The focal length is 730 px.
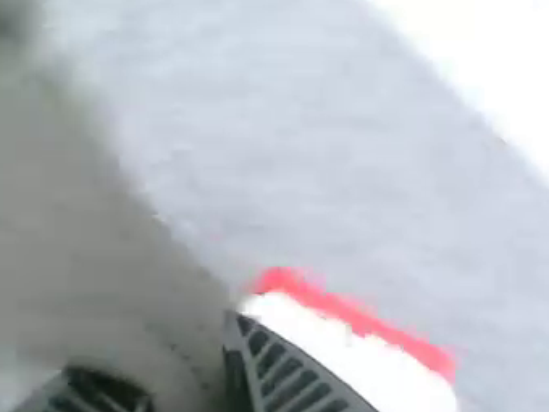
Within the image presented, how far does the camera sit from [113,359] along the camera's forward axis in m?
0.12

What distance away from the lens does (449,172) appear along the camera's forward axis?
55.2 cm

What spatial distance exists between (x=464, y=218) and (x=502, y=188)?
0.07m

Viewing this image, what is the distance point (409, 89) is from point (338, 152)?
10.7cm

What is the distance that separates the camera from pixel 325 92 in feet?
1.62

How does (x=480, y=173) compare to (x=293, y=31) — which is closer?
(x=293, y=31)

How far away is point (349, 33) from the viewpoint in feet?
1.73

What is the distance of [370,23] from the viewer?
21.53 inches

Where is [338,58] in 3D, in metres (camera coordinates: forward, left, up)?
(0.511, -0.045, 0.104)

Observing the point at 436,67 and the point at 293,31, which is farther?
the point at 436,67

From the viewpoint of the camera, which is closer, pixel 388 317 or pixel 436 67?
pixel 388 317

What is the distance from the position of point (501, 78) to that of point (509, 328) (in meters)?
0.21

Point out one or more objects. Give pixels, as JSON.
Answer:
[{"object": "white shirt", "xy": [354, 343]}]

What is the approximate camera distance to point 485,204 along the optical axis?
0.57m

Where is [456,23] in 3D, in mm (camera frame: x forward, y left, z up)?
(573, -143, 144)

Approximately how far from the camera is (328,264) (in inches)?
17.55

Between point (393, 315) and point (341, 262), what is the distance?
0.165 feet

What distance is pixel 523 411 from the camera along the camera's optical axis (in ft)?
1.69
